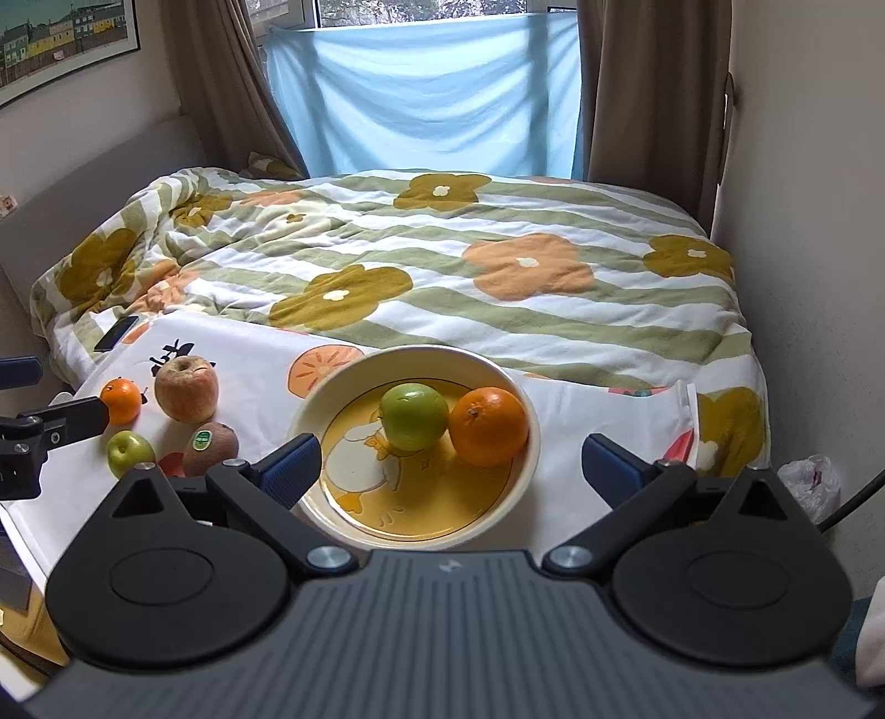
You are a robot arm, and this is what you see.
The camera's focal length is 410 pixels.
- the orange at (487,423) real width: 5.9 cm
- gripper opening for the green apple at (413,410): 5.2 cm
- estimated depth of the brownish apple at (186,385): 33.7 cm
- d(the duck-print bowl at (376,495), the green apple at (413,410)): 7.4 cm
